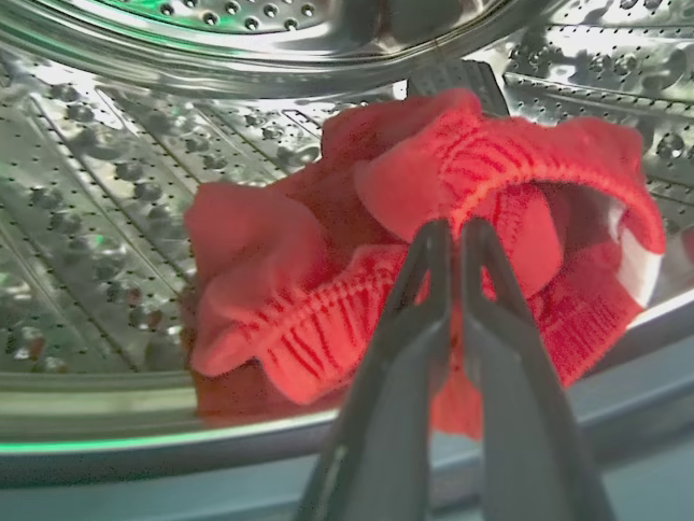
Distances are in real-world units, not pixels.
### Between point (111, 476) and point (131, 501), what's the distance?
It's about 0.8 cm.

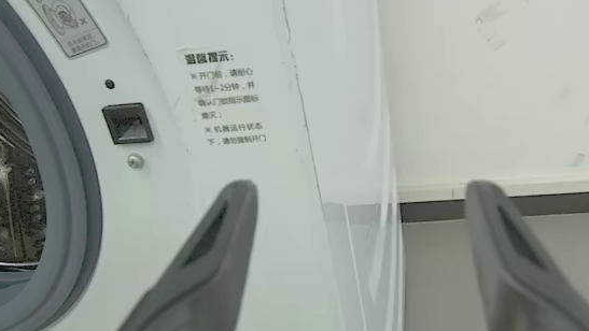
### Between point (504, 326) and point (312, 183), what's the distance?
It's about 18.6 cm.

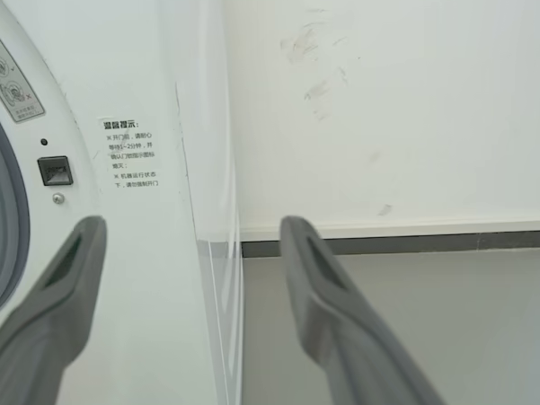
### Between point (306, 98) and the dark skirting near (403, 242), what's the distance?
It's about 38.1 cm.

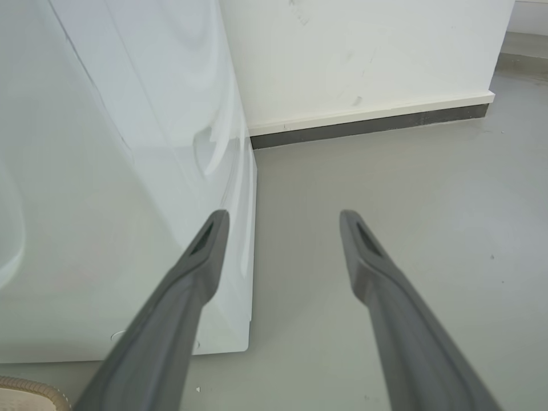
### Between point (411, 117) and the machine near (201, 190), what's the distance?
It's about 71.6 cm.

